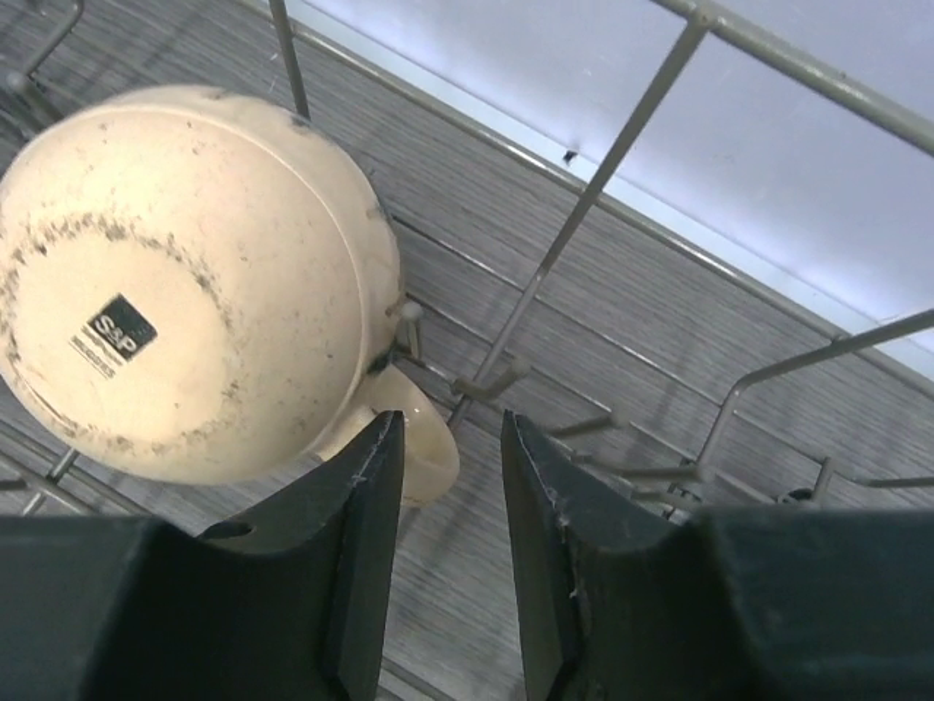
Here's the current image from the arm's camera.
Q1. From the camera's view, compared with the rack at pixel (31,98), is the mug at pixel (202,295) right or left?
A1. right

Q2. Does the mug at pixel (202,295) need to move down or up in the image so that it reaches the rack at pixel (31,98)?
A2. up

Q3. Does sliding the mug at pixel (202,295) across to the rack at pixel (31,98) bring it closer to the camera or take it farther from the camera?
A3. farther

